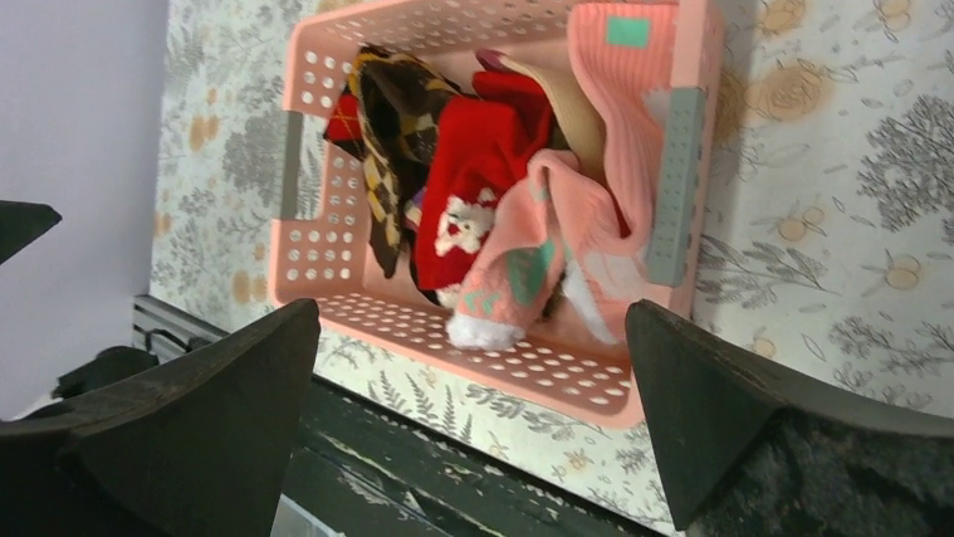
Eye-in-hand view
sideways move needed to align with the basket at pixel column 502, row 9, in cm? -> right 1.6 cm
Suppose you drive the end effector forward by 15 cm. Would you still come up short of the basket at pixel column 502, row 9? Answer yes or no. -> yes
